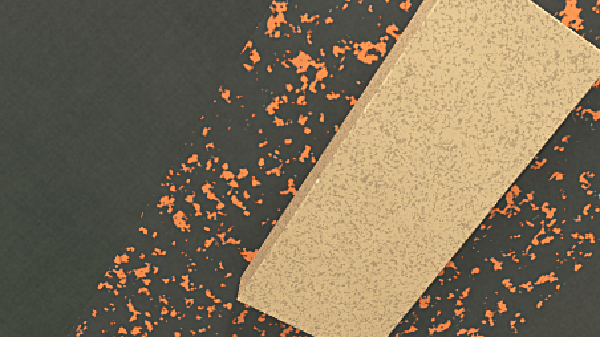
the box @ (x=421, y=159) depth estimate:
11 inches.
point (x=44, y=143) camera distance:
12 inches.
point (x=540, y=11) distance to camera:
9 inches.
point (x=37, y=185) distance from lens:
12 inches.
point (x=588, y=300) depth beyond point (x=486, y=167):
2 inches.
